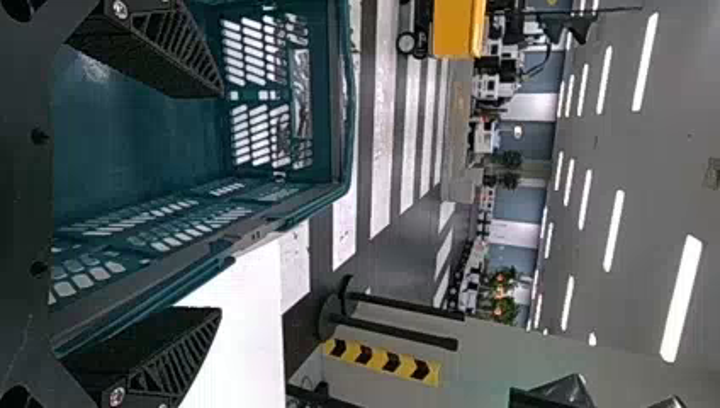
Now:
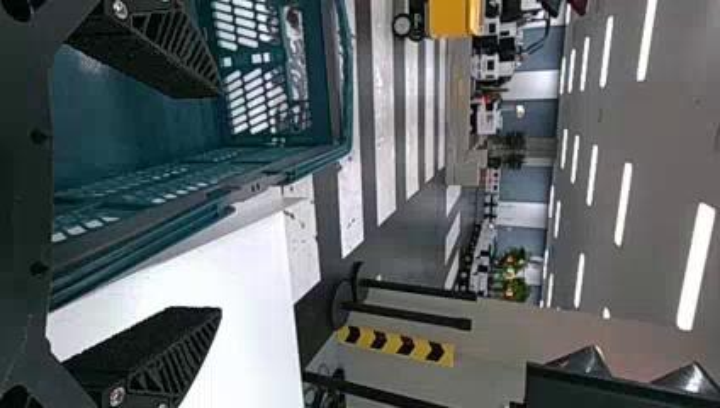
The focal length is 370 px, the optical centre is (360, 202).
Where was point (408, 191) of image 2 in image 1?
[402, 205]
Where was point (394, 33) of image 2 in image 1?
[398, 50]
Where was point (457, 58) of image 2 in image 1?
[459, 78]
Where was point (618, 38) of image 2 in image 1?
[616, 68]
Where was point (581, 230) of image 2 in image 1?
[571, 252]
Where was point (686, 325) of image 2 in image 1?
[670, 357]
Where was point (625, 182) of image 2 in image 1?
[617, 209]
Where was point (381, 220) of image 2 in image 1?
[373, 233]
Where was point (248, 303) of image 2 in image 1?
[238, 328]
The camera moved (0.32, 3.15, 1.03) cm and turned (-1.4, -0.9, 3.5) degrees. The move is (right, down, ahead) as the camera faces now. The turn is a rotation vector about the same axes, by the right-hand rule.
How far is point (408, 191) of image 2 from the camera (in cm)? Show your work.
In image 1: (402, 205)
Lens distortion: small
With the camera's turn undone = (402, 205) rotated by (1.4, 0.9, -3.5) degrees = (408, 193)
Disparity in y = 193 - 191 = 2 px, too small to triangulate
Estimated depth ≈ 411.9 cm
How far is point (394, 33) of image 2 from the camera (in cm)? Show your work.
In image 1: (398, 50)
Lens distortion: small
With the camera's turn undone = (398, 50) rotated by (1.4, 0.9, -3.5) degrees = (395, 37)
Disparity in y = 37 - 33 = 4 px, too small to triangulate
Estimated depth ≈ 330.9 cm
